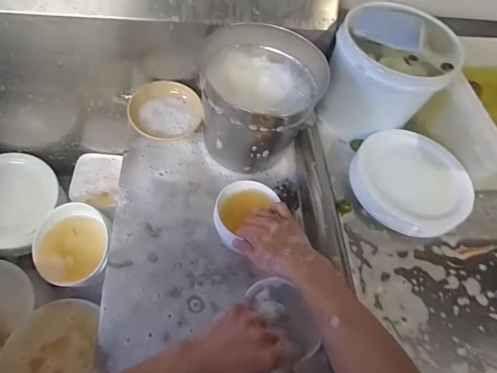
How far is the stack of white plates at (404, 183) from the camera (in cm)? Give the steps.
Edges: (350, 184), (472, 184)
True span: about 21.0 cm
Span in pixels = 472 - 350 = 122 px
Focal length: about 360 px
Depth = focal length * true span / span in pixels = 360 * 21.0 / 122 = 62.0 cm
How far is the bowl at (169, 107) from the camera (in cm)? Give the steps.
Edges: (126, 110), (203, 110)
True span: about 15.1 cm
Span in pixels = 203 - 126 = 77 px
Depth = focal length * true span / span in pixels = 360 * 15.1 / 77 = 70.6 cm
